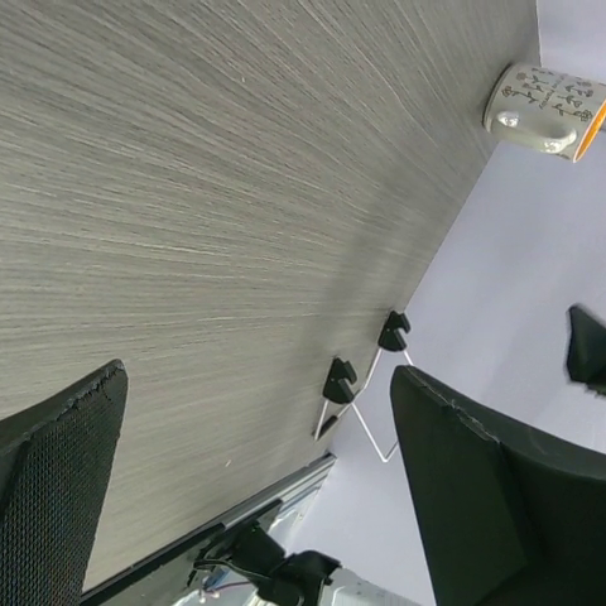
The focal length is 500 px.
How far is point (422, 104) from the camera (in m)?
0.47
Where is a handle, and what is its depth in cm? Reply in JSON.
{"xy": [513, 129], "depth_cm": 59.1}
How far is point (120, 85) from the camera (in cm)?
22.0
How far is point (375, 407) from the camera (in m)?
0.94
